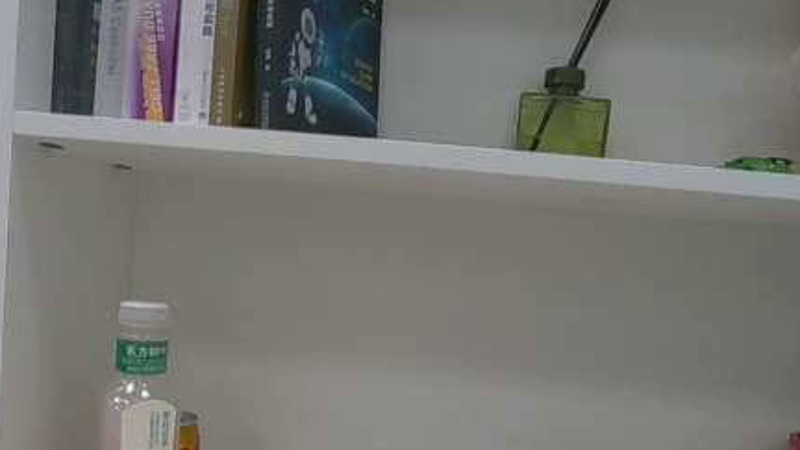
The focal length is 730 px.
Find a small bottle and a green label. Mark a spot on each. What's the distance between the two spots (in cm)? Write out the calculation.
Small bottle: pixel (578, 121), depth ≈ 71.0 cm
Green label: pixel (137, 358), depth ≈ 57.7 cm
Difference in the image plane ≈ 44.3 cm
Depth difference = 71.0 − 57.7 = 13.3 cm
Total distance = √(difference in the image plane² + depth difference²) = √(44.3² + 13.3²) = 46.3 cm
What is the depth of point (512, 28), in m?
0.74
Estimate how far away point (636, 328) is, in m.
0.76
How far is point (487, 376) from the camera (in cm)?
77.4
